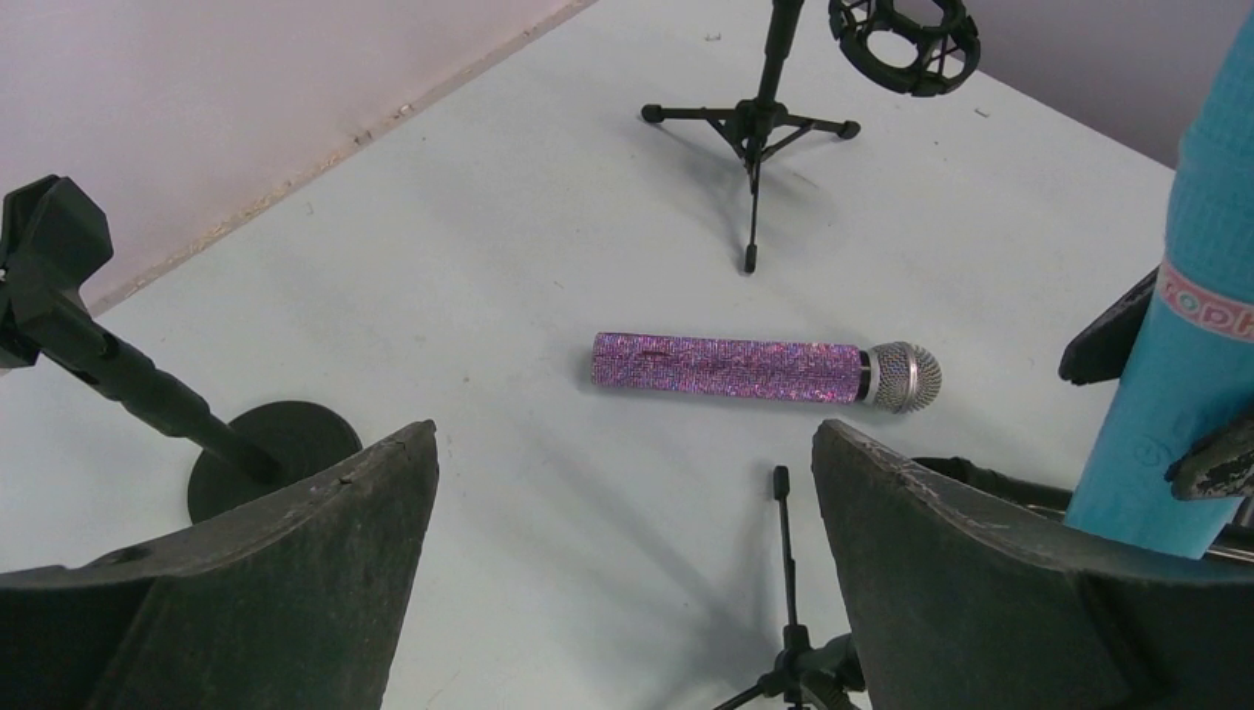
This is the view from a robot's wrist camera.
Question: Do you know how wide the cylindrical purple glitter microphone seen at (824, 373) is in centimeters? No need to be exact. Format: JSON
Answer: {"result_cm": 4}

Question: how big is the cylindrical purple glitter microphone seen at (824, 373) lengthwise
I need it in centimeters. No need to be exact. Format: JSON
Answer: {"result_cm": 23}

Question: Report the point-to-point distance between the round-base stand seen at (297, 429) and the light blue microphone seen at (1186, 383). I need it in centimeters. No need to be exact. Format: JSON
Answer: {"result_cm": 46}

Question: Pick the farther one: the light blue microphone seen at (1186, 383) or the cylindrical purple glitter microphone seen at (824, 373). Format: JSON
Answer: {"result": "cylindrical purple glitter microphone"}

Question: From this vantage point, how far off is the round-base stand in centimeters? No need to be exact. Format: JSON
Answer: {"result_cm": 43}

